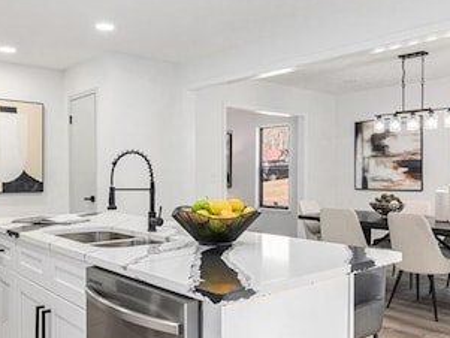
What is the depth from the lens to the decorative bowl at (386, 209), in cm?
486.3
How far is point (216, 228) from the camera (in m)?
1.983
